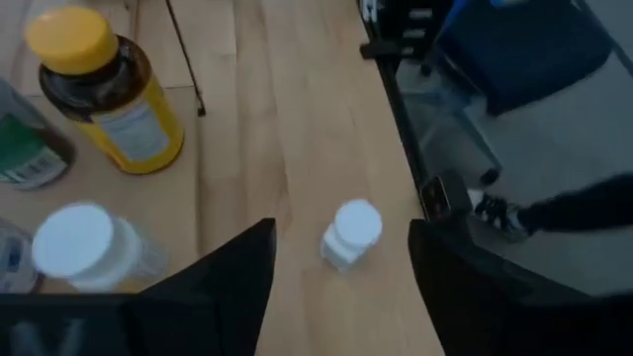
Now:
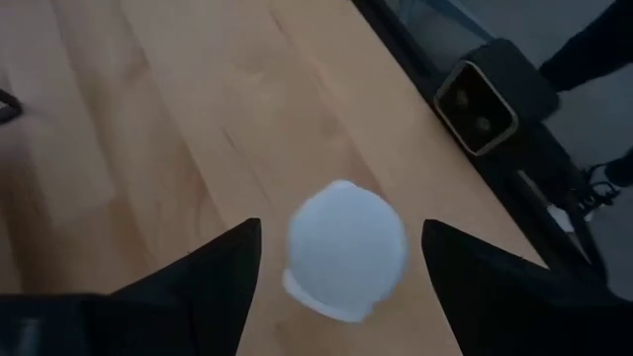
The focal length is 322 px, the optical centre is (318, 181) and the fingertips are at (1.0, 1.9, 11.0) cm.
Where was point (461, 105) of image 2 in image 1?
[431, 195]
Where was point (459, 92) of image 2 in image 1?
[431, 189]
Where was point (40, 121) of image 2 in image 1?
[212, 121]
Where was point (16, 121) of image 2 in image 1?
[201, 117]
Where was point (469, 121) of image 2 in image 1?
[432, 204]
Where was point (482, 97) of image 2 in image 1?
[439, 194]
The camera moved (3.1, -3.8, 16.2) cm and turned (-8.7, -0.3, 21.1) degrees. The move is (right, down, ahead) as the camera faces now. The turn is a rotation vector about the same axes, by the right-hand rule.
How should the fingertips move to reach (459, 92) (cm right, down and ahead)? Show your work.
Same point in image 1: (431, 189)
Lens distortion: small
Without the rotation = (431, 189) rotated by (8.7, 0.3, -21.1) degrees = (421, 98)
Disparity in x = 421 - 459 = -38 px
Pixels from centre = 421 - 318 = 103 px
Depth = (focal length * move right - pixels from centre * move ahead) / disparity = (322 * 3.1 - 103 * 16.2) / (-38) = (998.2 - 1668.6) / (-38) = -670.4 / (-38) = 17.6 cm
Right of the camera = (x - centre x) * depth / focal length = (459 - 318) * 17.6 / 322 = 7.7 cm
Down from the camera = (y - centre y) * depth / focal length = (92 - 181) * 17.6 / 322 = -4.9 cm
From the fingertips = (right, down, depth) - fingertips = (7.7, -4.9, 17.6) - (1.0, 1.9, 11.0) = (6.7, -6.8, 6.6) cm
Would the fingertips close on that exact spot? no
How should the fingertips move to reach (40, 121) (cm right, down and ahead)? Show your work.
Same point in image 1: (212, 121)
Lens distortion: small
Without the rotation = (212, 121) rotated by (8.7, 0.3, -21.1) degrees = (187, 114)
Disparity in x = 187 - 40 = 147 px
Pixels from centre = 187 - 318 = -131 px
Depth = (focal length * move right - pixels from centre * move ahead) / disparity = (322 * 3.1 - (-131) * 16.2) / 147 = (998.2 - (-2122.2)) / 147 = 3120.4 / 147 = 21.2 cm
Right of the camera ~ -18.7 cm
Down from the camera ~ -4.0 cm
From the fingertips = (right, down, depth) - fingertips = (-18.7, -4.0, 21.2) - (1.0, 1.9, 11.0) = (-19.7, -5.9, 10.2) cm
Would the fingertips close on that exact spot? no
